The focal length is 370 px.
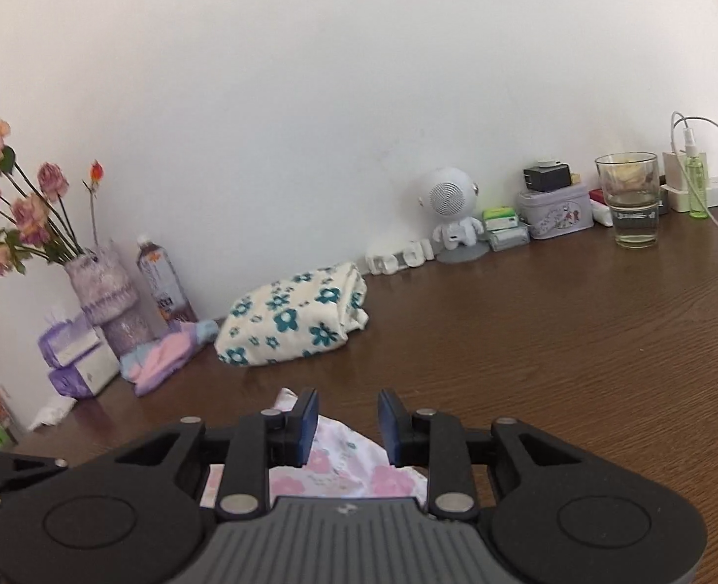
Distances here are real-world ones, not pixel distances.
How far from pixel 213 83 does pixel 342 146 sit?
26.2cm

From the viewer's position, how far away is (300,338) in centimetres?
38.8

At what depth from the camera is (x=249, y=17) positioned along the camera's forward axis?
0.475 metres

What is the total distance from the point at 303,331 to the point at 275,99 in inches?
15.46

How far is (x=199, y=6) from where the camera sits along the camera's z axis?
469 millimetres

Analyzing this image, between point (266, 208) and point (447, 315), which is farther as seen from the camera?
point (266, 208)

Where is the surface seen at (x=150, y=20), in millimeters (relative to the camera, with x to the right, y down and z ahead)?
(-398, -536, 483)

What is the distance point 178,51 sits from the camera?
0.507 metres

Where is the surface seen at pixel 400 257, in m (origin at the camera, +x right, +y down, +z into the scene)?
(0.064, -0.054, 0.568)

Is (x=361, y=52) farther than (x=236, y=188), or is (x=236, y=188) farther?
(x=236, y=188)

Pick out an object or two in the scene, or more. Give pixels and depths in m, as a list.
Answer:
- bottle (162, 280): 0.615 m

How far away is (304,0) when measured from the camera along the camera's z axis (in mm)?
455

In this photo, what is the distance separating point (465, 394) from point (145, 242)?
0.616 m

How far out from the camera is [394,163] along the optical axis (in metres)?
0.549

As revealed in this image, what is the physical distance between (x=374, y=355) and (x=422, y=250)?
0.822 ft

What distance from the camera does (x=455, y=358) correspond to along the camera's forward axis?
30.5 cm

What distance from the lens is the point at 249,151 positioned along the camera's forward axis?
1.867 feet

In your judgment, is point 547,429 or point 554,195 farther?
point 554,195
